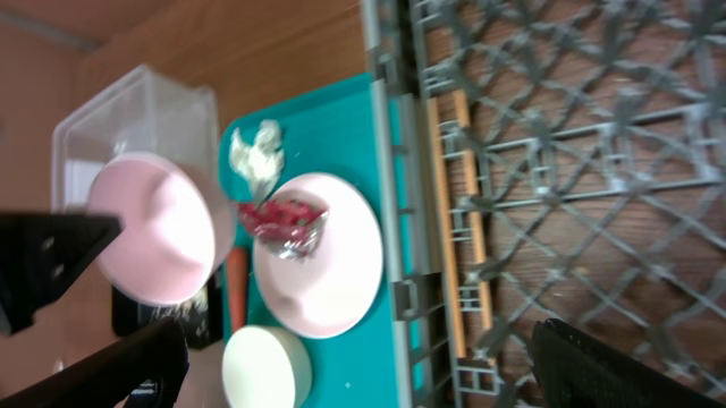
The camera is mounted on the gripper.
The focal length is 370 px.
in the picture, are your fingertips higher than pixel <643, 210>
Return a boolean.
false
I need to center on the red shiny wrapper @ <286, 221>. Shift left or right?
left
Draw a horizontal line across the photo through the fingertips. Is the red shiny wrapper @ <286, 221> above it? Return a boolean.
true
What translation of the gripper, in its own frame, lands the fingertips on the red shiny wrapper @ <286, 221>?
left: 0.088 meters, down: 0.127 meters and forward: 0.309 meters
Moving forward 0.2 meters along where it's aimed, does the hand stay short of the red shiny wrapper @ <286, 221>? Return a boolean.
true
